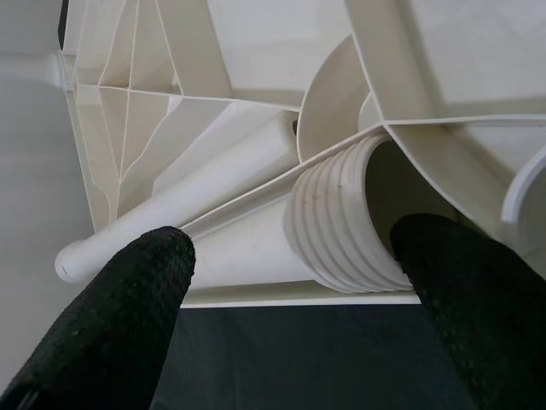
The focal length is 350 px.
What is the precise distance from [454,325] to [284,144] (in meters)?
0.079

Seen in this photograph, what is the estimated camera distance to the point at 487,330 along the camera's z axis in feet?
0.201

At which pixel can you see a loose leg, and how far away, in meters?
(333,225), 0.091 meters

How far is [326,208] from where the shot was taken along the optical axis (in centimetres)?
9.3

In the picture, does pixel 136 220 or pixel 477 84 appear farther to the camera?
pixel 136 220

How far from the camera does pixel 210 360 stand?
26.6 centimetres

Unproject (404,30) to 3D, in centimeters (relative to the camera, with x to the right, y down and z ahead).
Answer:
(3.7, -5.1, 10.0)

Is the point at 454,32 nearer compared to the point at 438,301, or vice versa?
the point at 438,301

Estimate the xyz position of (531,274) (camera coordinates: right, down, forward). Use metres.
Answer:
(0.049, 0.014, 0.066)

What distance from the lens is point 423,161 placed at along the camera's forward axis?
8.9 cm

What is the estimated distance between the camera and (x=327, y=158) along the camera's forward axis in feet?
0.330

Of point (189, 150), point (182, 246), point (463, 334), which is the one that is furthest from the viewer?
point (189, 150)

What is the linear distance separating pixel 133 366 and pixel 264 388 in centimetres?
17.4

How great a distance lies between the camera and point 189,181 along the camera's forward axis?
0.164 metres

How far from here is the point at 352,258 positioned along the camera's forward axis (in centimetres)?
9.1

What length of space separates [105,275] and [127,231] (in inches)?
5.44

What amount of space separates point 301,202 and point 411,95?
43mm

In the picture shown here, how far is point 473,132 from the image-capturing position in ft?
0.313

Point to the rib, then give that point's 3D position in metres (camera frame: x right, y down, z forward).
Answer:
(281,184), at (0.002, -0.007, 0.119)
